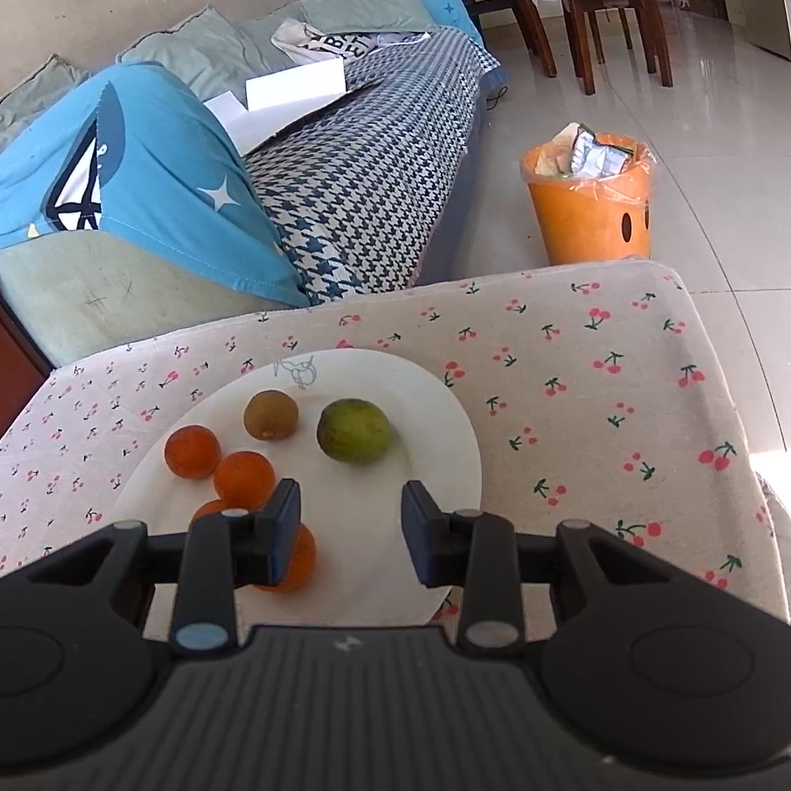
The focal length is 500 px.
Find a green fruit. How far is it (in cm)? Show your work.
Pixel: (354, 431)
Edge pixels: (318, 424), (390, 438)
Size in the image = sqrt((390 - 318)^2 + (438 - 424)^2) = 73 px
Physical size ≈ 3.4 cm
Distance from the camera = focal length * physical size / size in the image = 500 * 3.4 / 73 = 23.3 cm
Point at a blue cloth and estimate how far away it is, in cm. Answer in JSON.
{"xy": [130, 155], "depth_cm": 29.4}
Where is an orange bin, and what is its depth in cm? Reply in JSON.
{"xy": [590, 218], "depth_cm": 57.0}
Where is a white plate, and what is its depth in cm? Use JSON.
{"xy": [365, 583], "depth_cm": 18.2}
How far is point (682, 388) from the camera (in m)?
0.188
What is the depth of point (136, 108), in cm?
27.7
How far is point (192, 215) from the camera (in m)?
0.324
